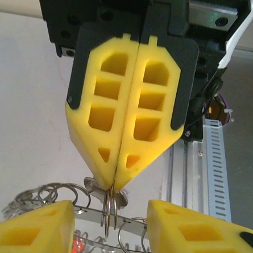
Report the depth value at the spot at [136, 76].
approximately 94 millimeters
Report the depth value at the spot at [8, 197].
approximately 389 millimeters
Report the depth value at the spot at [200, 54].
approximately 130 millimeters
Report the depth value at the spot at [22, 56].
approximately 621 millimeters
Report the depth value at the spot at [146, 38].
approximately 95 millimeters
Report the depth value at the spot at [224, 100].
approximately 580 millimeters
